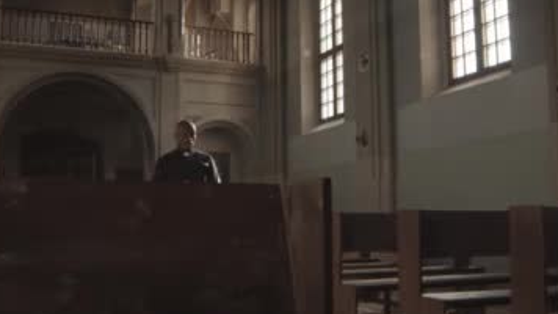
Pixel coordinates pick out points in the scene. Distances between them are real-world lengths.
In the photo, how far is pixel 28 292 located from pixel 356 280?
4635 mm

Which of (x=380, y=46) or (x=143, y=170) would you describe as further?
(x=143, y=170)

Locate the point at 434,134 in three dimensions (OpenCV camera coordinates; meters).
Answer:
(2.25, -0.32, 9.34)

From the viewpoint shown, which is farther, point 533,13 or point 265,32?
point 265,32

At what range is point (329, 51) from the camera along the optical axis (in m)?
12.5

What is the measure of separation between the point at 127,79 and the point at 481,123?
23.9 feet

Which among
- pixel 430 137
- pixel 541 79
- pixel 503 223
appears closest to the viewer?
pixel 503 223

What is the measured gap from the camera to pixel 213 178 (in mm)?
5404

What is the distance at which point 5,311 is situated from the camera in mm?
1569

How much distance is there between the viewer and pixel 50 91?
14590 millimetres

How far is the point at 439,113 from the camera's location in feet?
30.3

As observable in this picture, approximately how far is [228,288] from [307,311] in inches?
11.4

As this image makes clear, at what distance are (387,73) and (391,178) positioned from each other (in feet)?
5.63

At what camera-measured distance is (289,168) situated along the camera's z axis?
13.3 metres

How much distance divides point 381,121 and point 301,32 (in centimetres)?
358

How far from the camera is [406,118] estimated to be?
32.6 feet

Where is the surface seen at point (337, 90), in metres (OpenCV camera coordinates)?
(1.11, -1.29, 12.23)

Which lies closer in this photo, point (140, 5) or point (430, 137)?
point (430, 137)

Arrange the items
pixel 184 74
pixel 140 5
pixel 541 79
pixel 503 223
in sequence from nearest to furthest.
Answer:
1. pixel 503 223
2. pixel 541 79
3. pixel 184 74
4. pixel 140 5

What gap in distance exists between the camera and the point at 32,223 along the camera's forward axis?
65.8 inches

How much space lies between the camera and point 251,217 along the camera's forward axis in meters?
2.00

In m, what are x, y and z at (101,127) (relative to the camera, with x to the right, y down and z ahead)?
(-4.65, -0.76, 15.68)

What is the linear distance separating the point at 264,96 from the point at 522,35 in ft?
22.2
